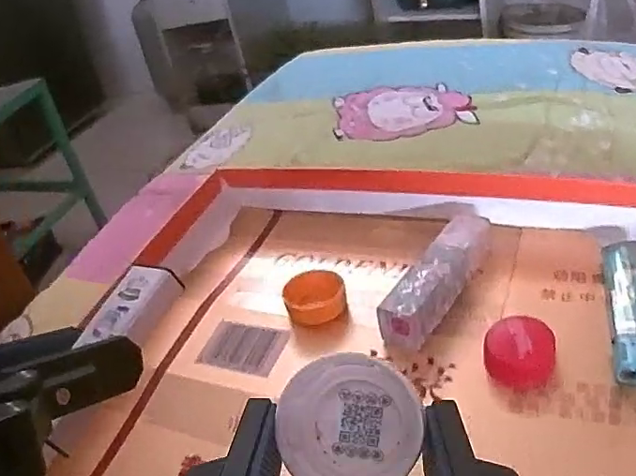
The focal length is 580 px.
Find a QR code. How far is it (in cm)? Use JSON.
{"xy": [364, 409], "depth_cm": 11.3}
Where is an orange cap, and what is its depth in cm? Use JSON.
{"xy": [317, 294], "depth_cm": 27.3}
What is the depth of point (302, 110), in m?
0.49
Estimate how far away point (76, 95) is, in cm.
250.4
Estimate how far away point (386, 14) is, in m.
1.64
